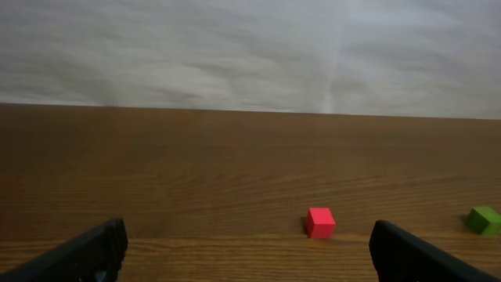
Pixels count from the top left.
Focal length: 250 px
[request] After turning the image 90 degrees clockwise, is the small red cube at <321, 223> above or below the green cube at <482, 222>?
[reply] above
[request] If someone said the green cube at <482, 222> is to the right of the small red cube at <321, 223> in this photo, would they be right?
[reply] yes
